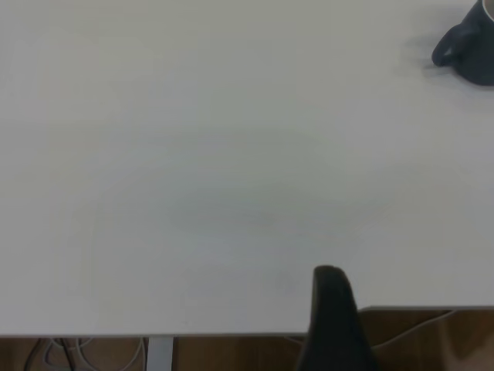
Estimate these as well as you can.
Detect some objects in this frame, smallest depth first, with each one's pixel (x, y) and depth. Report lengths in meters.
- dark gray mug: [468, 47]; 0.553 m
- white cable: [140, 348]; 1.486 m
- black cable: [34, 350]; 1.490 m

